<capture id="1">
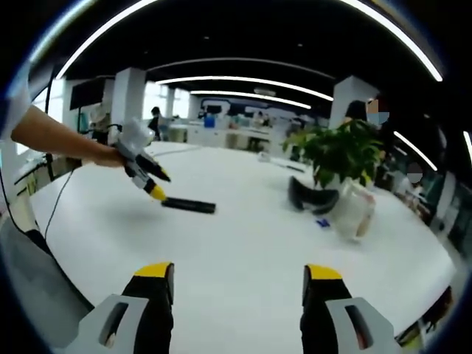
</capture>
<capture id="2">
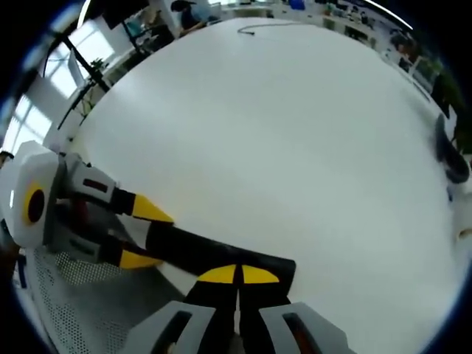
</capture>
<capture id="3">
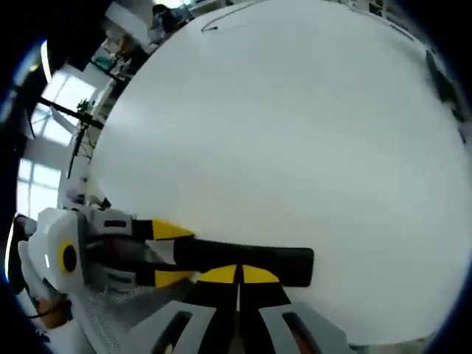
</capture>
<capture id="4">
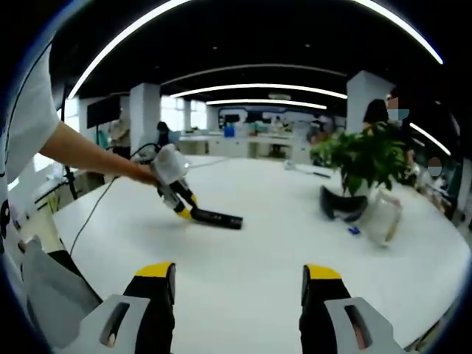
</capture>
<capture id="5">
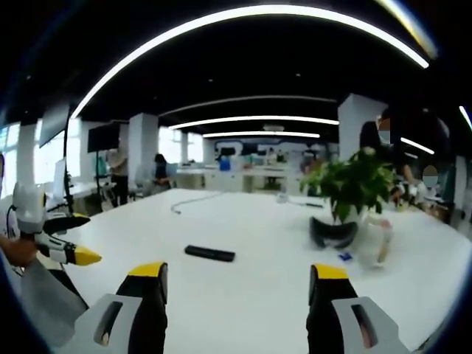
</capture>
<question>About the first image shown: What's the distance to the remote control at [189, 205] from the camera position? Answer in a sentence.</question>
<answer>I'd say 0.40 meters.</answer>
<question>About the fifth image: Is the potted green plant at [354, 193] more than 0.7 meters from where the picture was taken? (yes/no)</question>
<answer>no</answer>
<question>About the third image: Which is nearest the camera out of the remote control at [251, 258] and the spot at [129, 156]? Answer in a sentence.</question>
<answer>I'd say the remote control at [251, 258].</answer>
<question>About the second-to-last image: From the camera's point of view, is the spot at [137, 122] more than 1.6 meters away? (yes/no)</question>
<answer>yes</answer>
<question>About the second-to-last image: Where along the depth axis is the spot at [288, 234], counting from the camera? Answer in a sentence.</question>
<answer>I'd say 0.38 meters.</answer>
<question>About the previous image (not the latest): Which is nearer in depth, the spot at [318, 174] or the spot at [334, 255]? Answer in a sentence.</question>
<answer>The spot at [334, 255] is nearer.</answer>
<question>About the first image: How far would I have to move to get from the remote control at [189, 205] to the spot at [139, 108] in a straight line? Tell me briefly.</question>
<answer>Around 4.52 meters.</answer>
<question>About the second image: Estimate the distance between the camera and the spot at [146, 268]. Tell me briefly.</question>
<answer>Close to 0.15 meters.</answer>
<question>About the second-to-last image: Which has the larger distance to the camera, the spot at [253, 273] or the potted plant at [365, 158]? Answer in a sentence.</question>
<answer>The more distant is the potted plant at [365, 158].</answer>
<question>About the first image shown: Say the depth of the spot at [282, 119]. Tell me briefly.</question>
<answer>Around 4.75 meters.</answer>
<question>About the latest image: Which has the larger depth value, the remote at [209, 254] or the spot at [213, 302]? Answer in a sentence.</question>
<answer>The remote at [209, 254] is the more distant one.</answer>
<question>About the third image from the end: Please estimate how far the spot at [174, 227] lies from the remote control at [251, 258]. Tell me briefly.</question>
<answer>About 0.09 meters apart.</answer>
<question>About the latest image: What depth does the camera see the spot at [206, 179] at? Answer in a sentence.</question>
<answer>The spot at [206, 179] sits about 3.13 meters away.</answer>
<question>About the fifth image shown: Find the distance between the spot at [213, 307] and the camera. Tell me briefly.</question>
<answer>Around 0.24 meters.</answer>
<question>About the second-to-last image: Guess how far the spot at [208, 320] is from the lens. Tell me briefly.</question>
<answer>Roughly 0.18 meters from the viewpoint.</answer>
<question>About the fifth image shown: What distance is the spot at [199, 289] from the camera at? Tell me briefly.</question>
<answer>0.29 meters.</answer>
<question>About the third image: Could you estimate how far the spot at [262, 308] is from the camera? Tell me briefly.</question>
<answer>Somewhere near 0.06 meters.</answer>
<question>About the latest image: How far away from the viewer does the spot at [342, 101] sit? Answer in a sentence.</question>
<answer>The spot at [342, 101] sits about 2.52 meters away.</answer>
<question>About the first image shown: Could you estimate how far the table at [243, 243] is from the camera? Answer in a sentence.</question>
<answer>The depth is 0.32 meters.</answer>
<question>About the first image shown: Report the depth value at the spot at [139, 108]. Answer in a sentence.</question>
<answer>It's roughly 3.26 meters from the lens.</answer>
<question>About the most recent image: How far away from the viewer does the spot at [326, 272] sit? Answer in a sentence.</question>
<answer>Its depth is about 0.08 meters.</answer>
